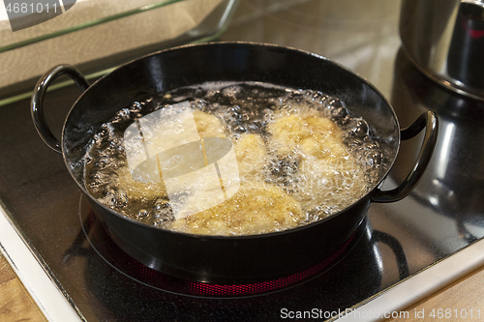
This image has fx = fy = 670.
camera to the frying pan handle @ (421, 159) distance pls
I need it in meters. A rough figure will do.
0.45

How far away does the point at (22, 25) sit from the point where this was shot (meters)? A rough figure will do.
0.58

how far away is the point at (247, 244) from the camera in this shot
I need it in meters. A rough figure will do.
0.43

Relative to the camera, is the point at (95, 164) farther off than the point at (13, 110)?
No

